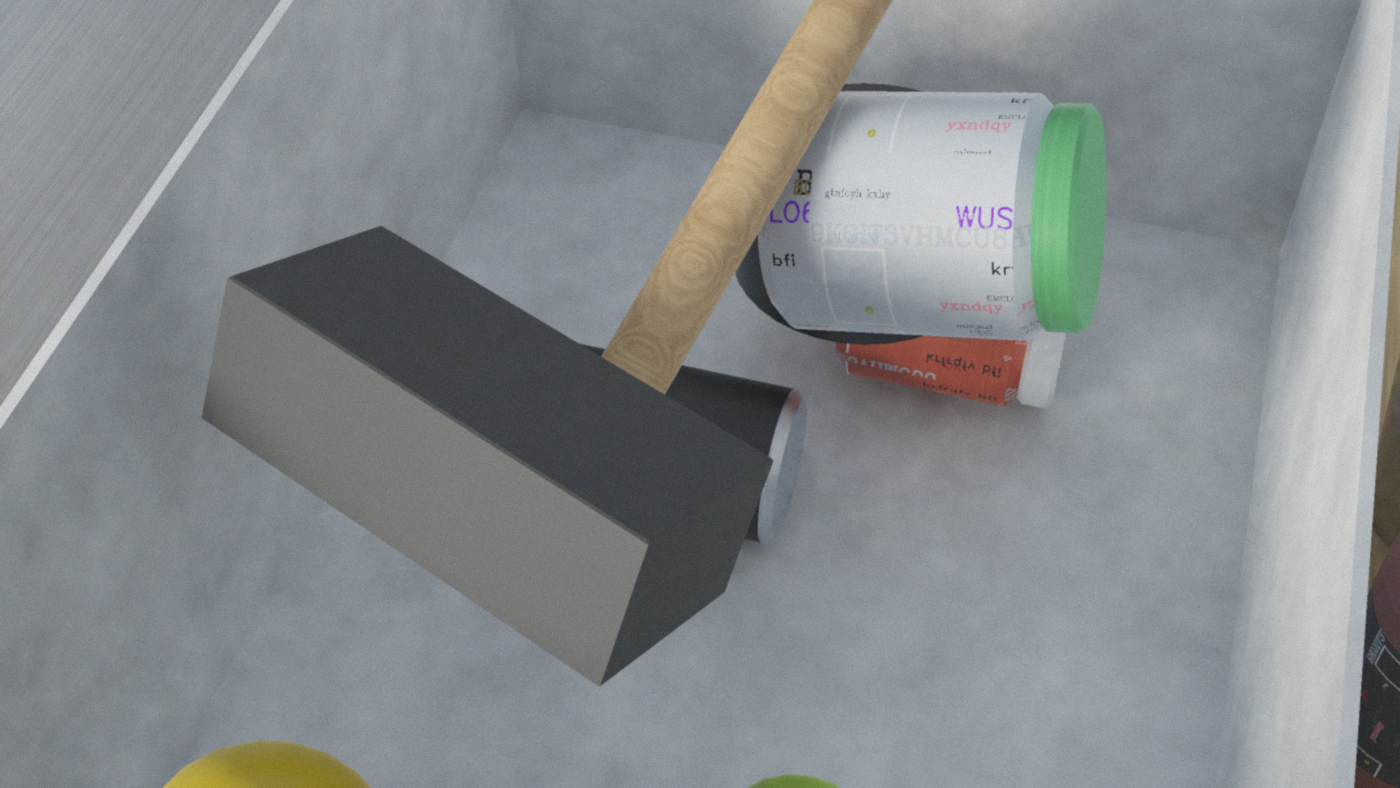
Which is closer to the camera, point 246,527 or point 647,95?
point 246,527

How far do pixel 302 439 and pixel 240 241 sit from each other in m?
0.135

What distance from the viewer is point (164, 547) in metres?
0.669

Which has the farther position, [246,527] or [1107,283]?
[1107,283]

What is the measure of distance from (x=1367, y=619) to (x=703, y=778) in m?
0.255

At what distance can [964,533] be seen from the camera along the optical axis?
0.784 m

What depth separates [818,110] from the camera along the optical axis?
2.093ft

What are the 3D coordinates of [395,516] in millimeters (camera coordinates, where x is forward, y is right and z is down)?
(561, -93, 38)

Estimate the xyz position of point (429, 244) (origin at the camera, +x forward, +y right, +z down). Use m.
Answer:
(0.870, -0.129, -0.071)

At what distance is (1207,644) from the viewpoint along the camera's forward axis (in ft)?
2.449

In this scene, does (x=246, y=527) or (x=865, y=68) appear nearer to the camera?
(x=246, y=527)

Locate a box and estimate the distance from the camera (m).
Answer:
(484, 445), 0.533 m

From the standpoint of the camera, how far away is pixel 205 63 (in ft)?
3.361

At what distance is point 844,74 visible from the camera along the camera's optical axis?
2.118 ft

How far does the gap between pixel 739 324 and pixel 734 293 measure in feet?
0.066

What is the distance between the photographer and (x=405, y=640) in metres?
0.754

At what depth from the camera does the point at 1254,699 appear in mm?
648

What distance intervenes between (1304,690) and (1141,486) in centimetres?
25.8
